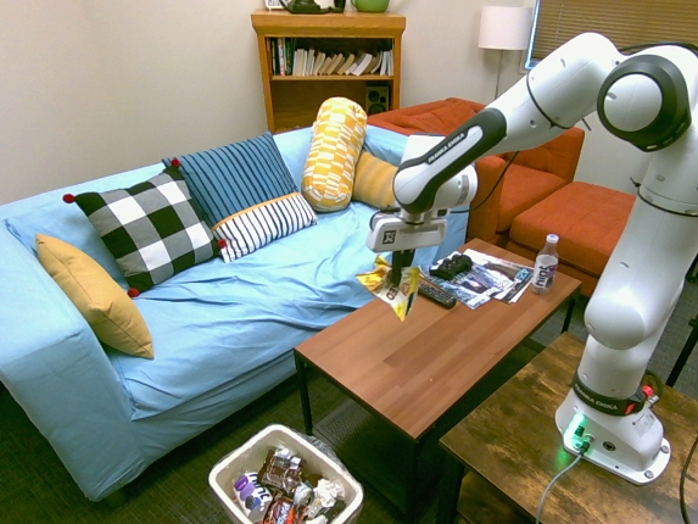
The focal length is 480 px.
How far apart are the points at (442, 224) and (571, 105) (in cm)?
43.5
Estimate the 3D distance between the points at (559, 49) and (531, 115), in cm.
9.4
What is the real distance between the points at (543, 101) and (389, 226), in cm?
40.5
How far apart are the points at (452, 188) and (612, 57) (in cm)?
32.8
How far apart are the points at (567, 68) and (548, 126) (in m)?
0.087
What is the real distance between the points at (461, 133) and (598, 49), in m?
0.225
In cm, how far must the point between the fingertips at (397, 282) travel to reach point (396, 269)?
3.9
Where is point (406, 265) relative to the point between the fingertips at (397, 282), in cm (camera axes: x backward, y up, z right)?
2.9, 3.9, 1.9
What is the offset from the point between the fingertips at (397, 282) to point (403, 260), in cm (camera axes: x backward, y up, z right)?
4.1, 4.9, 1.3
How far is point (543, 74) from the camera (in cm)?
71.0
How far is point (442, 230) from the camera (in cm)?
111.6
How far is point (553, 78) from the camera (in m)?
0.700
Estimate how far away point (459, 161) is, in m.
0.804
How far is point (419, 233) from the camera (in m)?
1.083
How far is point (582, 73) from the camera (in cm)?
67.9
